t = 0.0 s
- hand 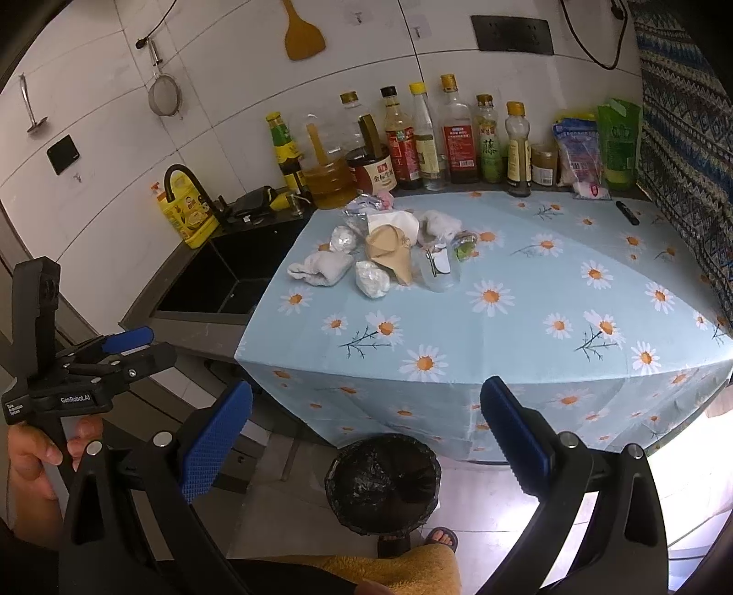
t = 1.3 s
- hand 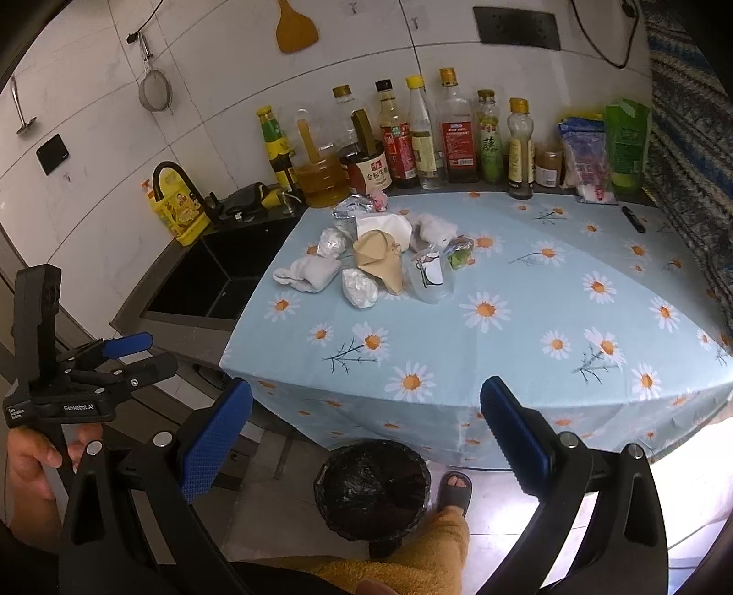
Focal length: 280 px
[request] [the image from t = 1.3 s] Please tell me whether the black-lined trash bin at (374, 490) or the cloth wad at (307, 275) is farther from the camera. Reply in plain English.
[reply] Between the black-lined trash bin at (374, 490) and the cloth wad at (307, 275), the more distant from the lens is the black-lined trash bin.
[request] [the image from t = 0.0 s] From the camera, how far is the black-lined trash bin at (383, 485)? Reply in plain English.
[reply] Relative to the camera, the black-lined trash bin at (383, 485) sits at a depth of 62.2 cm.
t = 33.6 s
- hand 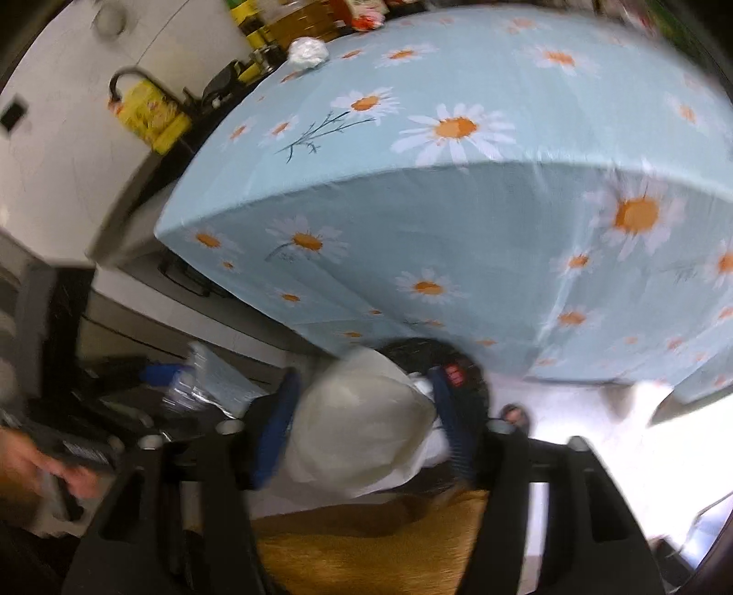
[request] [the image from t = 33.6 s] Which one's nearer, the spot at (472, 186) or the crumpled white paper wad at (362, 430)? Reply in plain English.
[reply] For the spot at (472, 186) versus the crumpled white paper wad at (362, 430), closer to the camera is the crumpled white paper wad at (362, 430).
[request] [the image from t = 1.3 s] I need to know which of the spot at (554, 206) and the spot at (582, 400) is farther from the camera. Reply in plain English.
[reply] Of the two, the spot at (554, 206) and the spot at (582, 400), the farther is the spot at (554, 206).
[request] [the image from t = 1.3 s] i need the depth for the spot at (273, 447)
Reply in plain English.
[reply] Relative to the camera, the spot at (273, 447) sits at a depth of 114.4 cm.
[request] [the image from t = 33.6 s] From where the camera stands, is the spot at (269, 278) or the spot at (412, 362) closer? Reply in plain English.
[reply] Weighing the spot at (269, 278) against the spot at (412, 362) for camera distance, the nearer is the spot at (269, 278).
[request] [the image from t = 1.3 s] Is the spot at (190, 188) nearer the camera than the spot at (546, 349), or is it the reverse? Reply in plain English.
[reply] Checking the spot at (190, 188) against the spot at (546, 349), the one with less depth is the spot at (546, 349).
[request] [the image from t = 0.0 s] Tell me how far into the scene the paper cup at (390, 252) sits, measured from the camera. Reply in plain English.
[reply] From the look of it, the paper cup at (390, 252) is 38.2 cm from the camera.
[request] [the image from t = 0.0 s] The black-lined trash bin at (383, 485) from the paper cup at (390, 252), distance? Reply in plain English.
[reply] The estimated distance from the paper cup at (390, 252) to the black-lined trash bin at (383, 485) is 59.6 cm.
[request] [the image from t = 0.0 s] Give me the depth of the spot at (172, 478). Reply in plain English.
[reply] Looking through the camera, the spot at (172, 478) is about 5.2 cm away.
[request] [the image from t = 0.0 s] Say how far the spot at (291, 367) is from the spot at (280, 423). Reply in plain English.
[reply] The Euclidean distance from the spot at (291, 367) to the spot at (280, 423) measures 95.1 cm.
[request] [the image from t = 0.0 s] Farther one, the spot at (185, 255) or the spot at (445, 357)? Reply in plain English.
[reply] Between the spot at (445, 357) and the spot at (185, 255), the one that lies farther from the camera is the spot at (185, 255).
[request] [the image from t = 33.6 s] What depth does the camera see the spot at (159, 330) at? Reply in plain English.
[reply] The distance from the camera to the spot at (159, 330) is 66.1 cm.
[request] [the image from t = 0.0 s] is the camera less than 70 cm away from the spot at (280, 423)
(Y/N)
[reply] N
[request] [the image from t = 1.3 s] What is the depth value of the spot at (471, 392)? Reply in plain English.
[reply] The camera depth at the spot at (471, 392) is 27.5 cm.
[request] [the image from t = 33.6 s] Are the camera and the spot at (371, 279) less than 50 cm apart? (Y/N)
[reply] Y
